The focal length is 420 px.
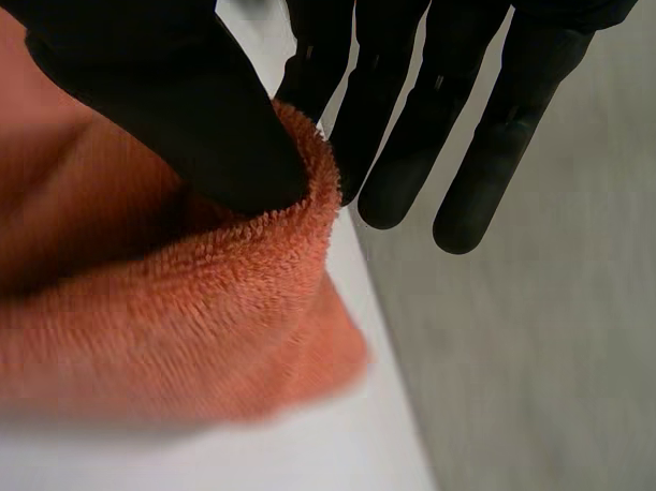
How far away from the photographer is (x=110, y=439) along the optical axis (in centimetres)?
19.4

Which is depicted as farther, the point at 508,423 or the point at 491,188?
the point at 508,423

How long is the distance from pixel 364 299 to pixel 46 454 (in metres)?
0.466

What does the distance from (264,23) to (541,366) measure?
2.046ft

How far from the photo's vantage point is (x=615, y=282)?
53.3 cm

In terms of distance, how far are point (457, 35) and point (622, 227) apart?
0.545 meters

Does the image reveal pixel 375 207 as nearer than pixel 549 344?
Yes

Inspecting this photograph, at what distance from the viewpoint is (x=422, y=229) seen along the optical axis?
0.645 metres

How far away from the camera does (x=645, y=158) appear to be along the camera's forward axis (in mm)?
537

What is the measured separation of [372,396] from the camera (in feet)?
1.634

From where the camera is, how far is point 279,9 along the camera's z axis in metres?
0.726

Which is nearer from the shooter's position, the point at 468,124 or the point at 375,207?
the point at 375,207

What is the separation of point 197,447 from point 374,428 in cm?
28.1

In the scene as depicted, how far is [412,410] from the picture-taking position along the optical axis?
2.022 feet

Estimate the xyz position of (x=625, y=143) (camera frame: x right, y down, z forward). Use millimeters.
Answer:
(391, -135, 548)

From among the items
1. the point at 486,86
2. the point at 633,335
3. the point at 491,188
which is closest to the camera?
the point at 491,188

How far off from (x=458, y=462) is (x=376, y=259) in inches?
12.15

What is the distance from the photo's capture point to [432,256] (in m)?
0.633

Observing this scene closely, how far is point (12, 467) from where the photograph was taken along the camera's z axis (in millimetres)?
157

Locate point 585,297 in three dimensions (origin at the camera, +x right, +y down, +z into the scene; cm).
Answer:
(33.4, 6.8, 54.5)

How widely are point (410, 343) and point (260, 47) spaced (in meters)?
0.470

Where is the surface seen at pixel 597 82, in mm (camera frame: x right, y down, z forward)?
(369, -225, 570)

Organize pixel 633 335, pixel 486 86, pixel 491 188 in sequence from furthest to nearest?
1. pixel 486 86
2. pixel 633 335
3. pixel 491 188
